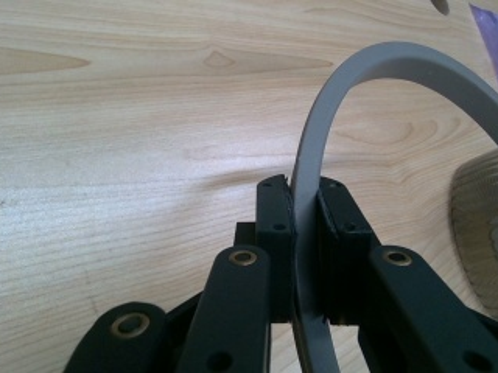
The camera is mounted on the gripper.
(1) Work out how far the point at <72, 317> is from the point at <84, 91>. Answer in meters.
Solution: About 0.101 metres.
(2) What is the depth value of the point at <73, 89>? Answer in meters.
Solution: About 0.161 metres.
(3) How far are the point at <210, 176> and the point at <299, 87> from each other? Answer in meters.
Solution: About 0.100 metres.
(4) How far is the point at <299, 87> from where the picture was taken? Answer in meters.
Solution: About 0.235 metres.
(5) Find the distance between the point at <73, 89> and the point at <173, 76>. Answer in meters.
Solution: About 0.051 metres.
(6) What's the camera's distance to the point at <210, 176>? Answer in meters.
Solution: About 0.181 metres.
